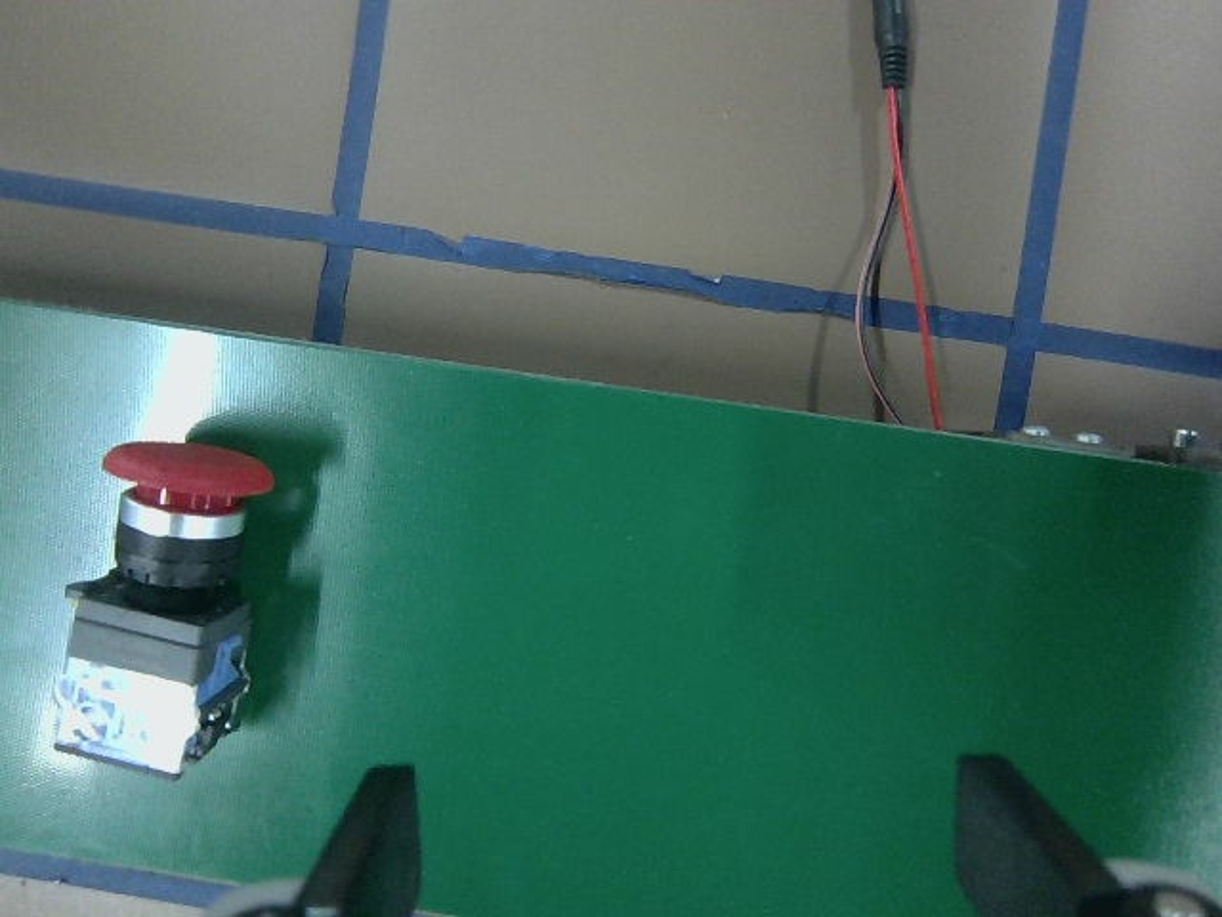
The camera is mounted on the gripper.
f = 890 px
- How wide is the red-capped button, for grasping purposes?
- Around 18 mm across.
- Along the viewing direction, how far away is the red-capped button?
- It's about 214 mm away.
